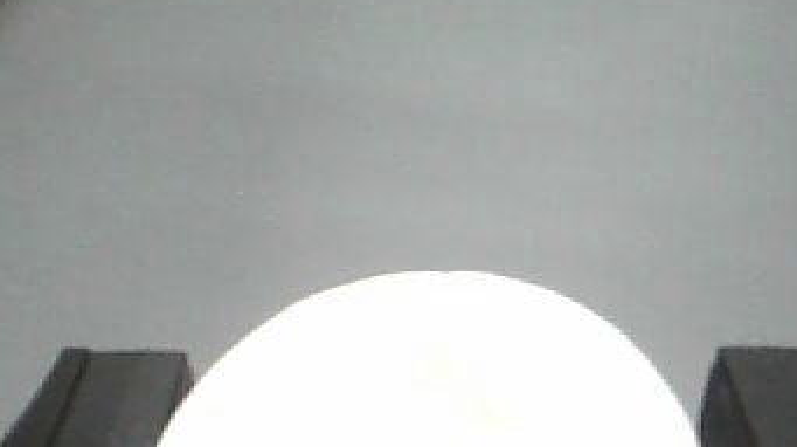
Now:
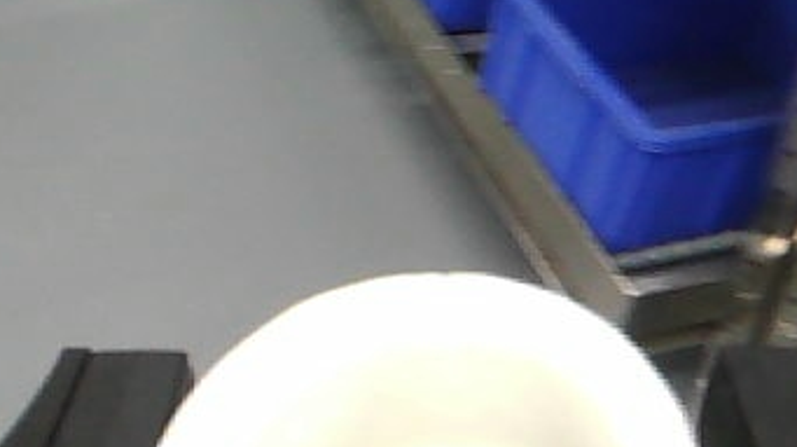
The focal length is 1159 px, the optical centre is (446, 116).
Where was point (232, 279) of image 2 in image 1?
[446, 150]
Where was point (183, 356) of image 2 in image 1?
on the gripper
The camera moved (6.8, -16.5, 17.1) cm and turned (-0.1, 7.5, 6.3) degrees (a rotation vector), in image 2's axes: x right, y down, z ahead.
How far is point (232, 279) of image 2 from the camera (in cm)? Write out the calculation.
Same point in image 1: (446, 150)
Lens distortion: small
With the camera's turn undone = (446, 150) rotated by (0.1, -7.5, -6.3) degrees = (297, 156)
Disparity in y = 156 - 279 = -123 px
Pixels from centre = 156 - 116 = 40 px
Depth = (focal length * move down - pixels from centre * move ahead) / disparity = (1159 * (-16.5) - 40 * 17.1) / (-123) = (-19123.5 - 684) / (-123) = -19807.5 / (-123) = 161.0 cm
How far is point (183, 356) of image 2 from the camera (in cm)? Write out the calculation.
Same point in image 1: it moves with the camera, so can't triangulate
Depth by eye ≈ 11.5 cm
